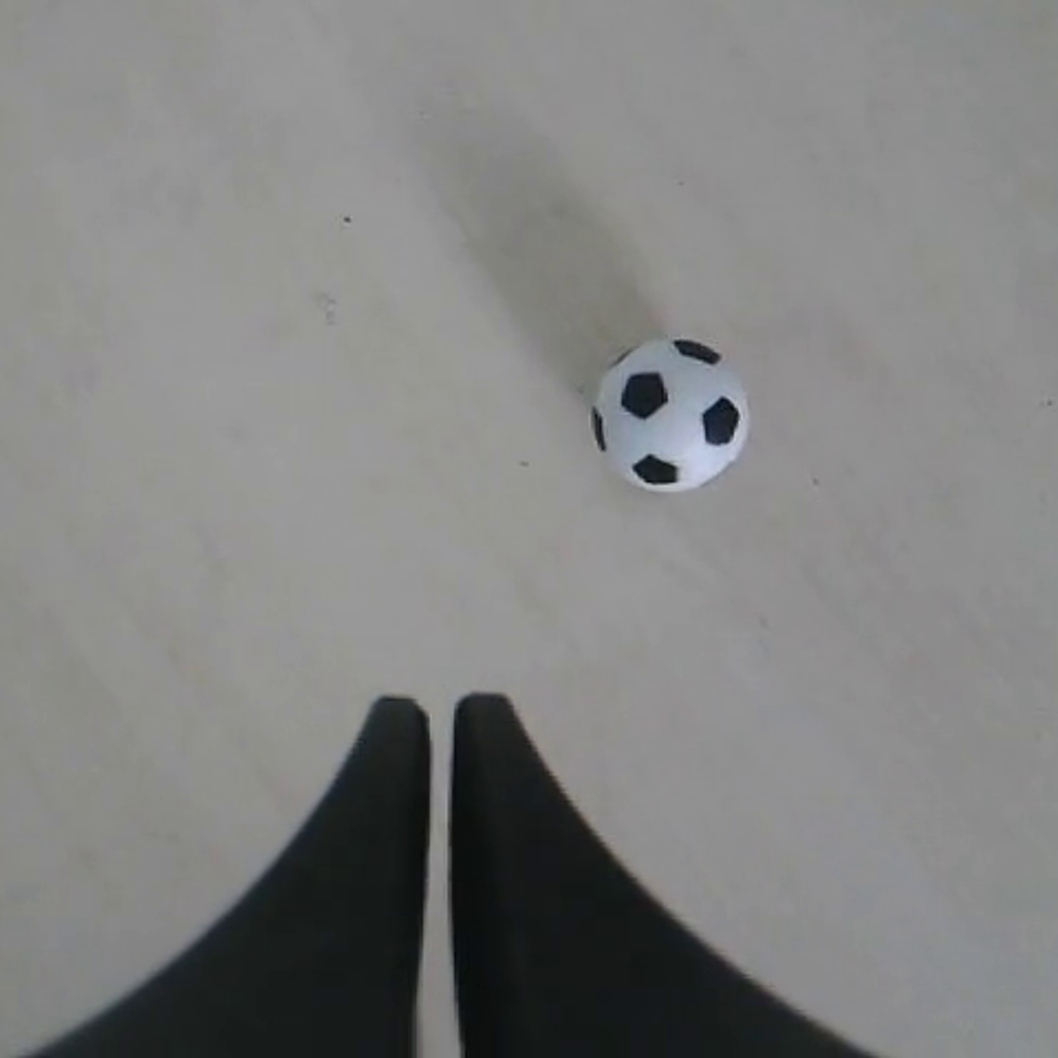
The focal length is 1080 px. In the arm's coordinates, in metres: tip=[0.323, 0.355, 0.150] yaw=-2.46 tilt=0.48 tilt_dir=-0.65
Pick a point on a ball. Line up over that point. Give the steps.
Ball: at (671, 406)
Where the gripper would land: (506, 679)
Gap right in the image ≈ 0.036 m
Gap up in the image ≈ 0.061 m
Image right, in the arm's axes = (cos(yaw), sin(yaw)) = (cos(-2.46), sin(-2.46)) = (-0.777, -0.630)
Image up, in the arm's axes = (-sin(yaw), cos(yaw)) = (0.630, -0.777)
Move = gap right × image right + gap up × image up = 0.036 × (-0.777, -0.630) + 0.061 × (0.630, -0.777) = (0.010, -0.070) m
Goal = tip + move = (0.323, 0.355) + (0.010, -0.070) = (0.333, 0.285) m
Distance to move = √(0.010² + (-0.070)²) = 0.071 m
Already lined up (within 0.02 m)? 0.071 ≥ 0.02, so no
